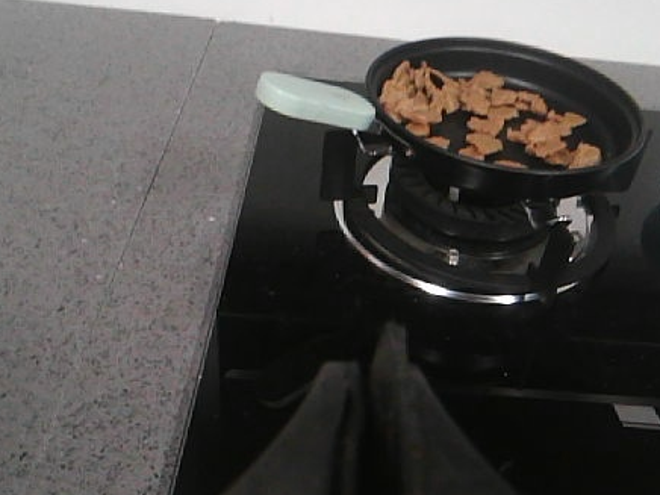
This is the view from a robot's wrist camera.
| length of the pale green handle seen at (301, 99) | 0.061 meters |
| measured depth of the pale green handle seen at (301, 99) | 0.351 meters |
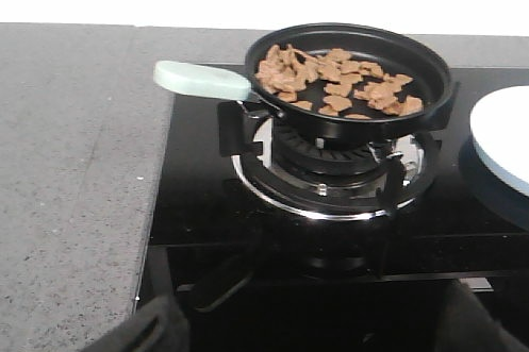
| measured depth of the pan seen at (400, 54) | 0.462 meters |
